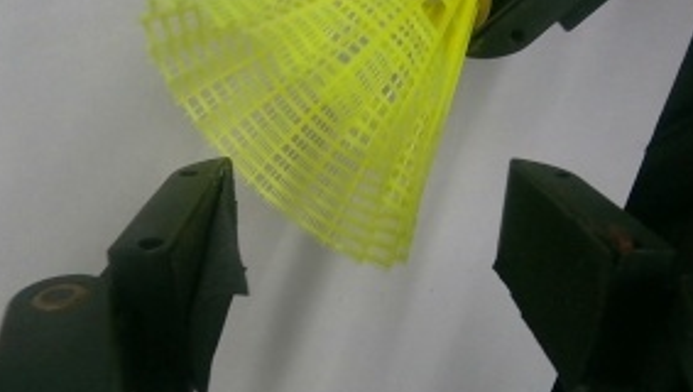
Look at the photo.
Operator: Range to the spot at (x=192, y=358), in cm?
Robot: 8.1cm
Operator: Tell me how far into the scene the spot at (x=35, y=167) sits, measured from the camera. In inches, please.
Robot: 5.6in
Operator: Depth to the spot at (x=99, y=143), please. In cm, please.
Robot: 14.6cm
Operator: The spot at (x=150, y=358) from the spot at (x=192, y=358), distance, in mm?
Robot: 6mm
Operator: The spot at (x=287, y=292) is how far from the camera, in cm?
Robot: 15.9cm
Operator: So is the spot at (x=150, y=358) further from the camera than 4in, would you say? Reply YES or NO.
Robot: NO
